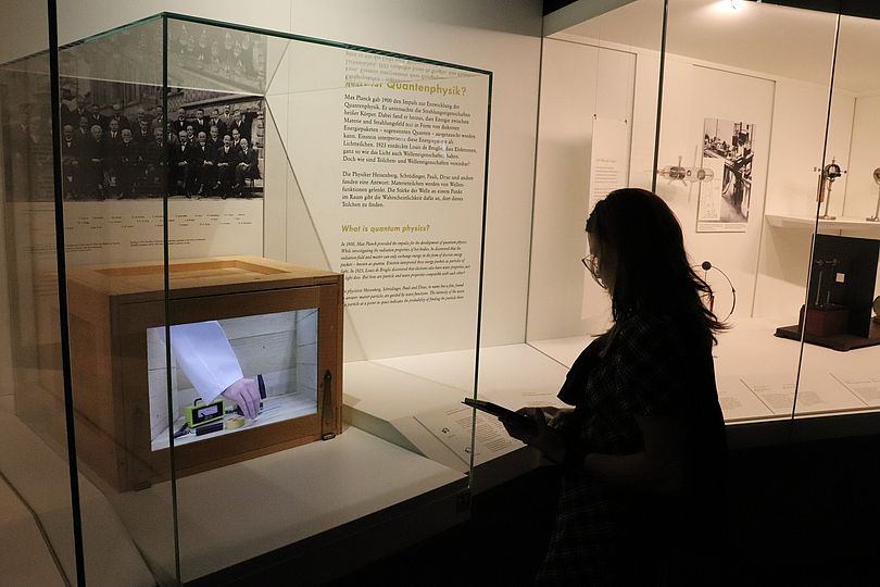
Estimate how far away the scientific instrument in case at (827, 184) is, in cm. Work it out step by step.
Edge pixels: (833, 158), (834, 219)
True size ≈ 31.3 cm
Apparent size = √((834 − 833)² + (219 − 158)²) = 61 px
Focal length ≈ 710 px
Distance from the camera = focal length × true size / apparent size = 710 × 31.3 / 61 = 364.3 cm
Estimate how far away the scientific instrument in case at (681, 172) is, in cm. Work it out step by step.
Edge pixels: (658, 167), (713, 177)
True size ≈ 28.9 cm
Apparent size = √((713 − 658)² + (177 − 167)²) = 56 px
Distance from the camera = focal length × true size / apparent size = 710 × 28.9 / 56 = 366.4 cm
